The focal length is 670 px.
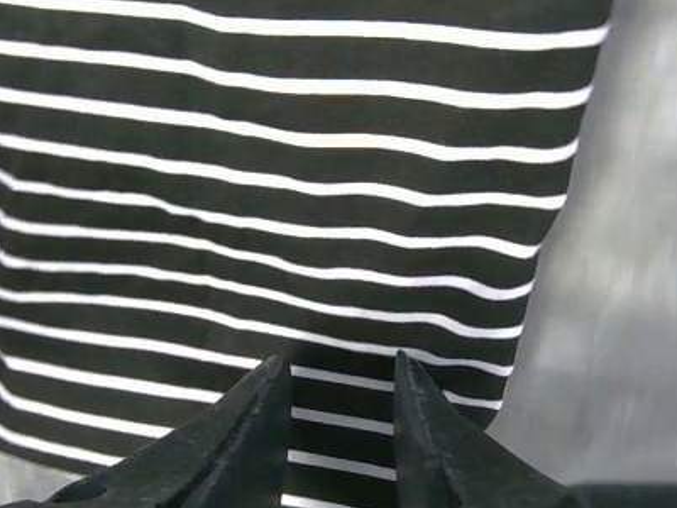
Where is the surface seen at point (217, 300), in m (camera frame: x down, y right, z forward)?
(0.011, -0.029, 0.161)

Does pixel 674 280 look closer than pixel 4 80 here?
Yes

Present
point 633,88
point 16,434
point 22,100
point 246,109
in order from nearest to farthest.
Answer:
point 633,88
point 246,109
point 22,100
point 16,434

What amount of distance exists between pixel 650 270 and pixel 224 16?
9.8 cm

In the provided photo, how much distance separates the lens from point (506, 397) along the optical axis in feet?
0.483

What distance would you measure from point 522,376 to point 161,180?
9.3 cm

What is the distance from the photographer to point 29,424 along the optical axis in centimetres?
19.5

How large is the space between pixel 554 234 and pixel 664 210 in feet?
0.068

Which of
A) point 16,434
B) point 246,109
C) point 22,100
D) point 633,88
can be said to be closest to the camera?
point 633,88

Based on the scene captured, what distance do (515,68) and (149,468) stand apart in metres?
0.089

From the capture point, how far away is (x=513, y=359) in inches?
5.53

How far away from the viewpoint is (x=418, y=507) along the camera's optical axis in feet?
0.326

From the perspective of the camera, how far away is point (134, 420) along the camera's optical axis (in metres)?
0.182

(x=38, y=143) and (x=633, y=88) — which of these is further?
(x=38, y=143)

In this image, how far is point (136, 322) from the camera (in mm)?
172

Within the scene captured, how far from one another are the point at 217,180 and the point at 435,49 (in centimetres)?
5.6

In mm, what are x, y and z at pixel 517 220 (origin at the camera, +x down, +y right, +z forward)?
(-6, 35, 128)

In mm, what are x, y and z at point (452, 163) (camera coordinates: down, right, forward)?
(-17, 22, 128)

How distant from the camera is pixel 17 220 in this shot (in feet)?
0.567

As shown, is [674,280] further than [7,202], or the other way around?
[7,202]

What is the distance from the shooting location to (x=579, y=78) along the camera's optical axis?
0.117m

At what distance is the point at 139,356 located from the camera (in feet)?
0.573

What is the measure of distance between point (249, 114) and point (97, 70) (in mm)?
38
